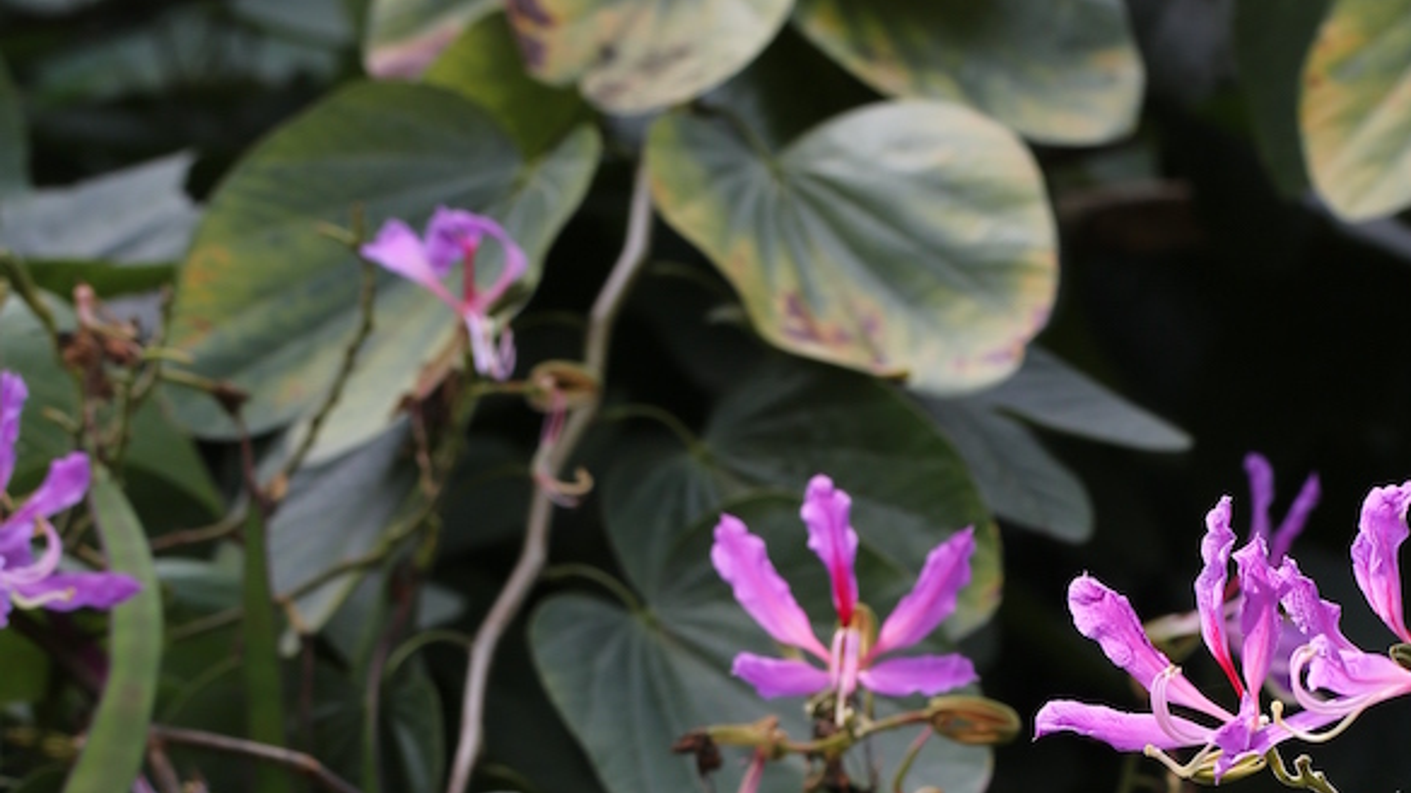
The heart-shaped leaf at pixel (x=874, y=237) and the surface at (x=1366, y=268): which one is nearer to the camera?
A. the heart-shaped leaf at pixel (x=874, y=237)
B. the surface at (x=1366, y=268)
A. the heart-shaped leaf at pixel (x=874, y=237)
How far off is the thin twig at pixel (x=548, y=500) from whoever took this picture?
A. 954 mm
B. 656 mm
A. 954 mm
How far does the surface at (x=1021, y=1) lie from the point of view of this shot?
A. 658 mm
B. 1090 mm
B. 1090 mm
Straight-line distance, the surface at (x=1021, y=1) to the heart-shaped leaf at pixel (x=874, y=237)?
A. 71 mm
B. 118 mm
B. 118 mm
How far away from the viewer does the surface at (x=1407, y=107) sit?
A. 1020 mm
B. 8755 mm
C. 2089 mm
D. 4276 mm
A. 1020 mm
